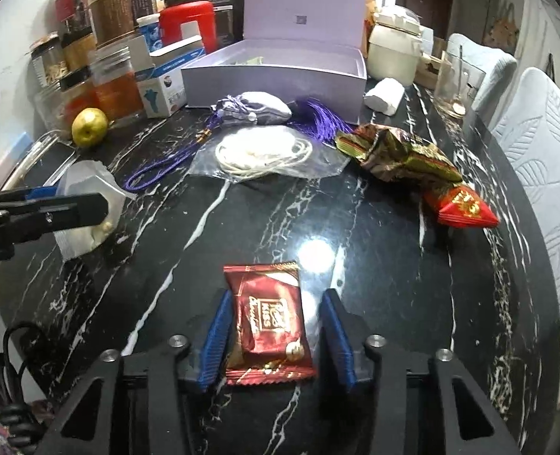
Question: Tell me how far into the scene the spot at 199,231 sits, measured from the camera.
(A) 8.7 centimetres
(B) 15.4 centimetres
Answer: (B) 15.4 centimetres

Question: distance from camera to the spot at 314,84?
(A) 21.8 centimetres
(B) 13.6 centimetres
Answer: (A) 21.8 centimetres

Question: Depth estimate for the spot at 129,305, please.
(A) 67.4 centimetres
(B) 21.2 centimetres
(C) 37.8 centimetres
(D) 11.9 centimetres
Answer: (D) 11.9 centimetres

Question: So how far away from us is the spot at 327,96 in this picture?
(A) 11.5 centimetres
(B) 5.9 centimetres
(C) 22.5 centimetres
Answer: (C) 22.5 centimetres

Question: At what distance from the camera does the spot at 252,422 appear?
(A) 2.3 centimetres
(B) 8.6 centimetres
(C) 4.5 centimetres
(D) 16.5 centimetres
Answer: (B) 8.6 centimetres

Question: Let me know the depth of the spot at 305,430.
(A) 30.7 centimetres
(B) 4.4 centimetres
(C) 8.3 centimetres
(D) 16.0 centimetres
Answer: (C) 8.3 centimetres

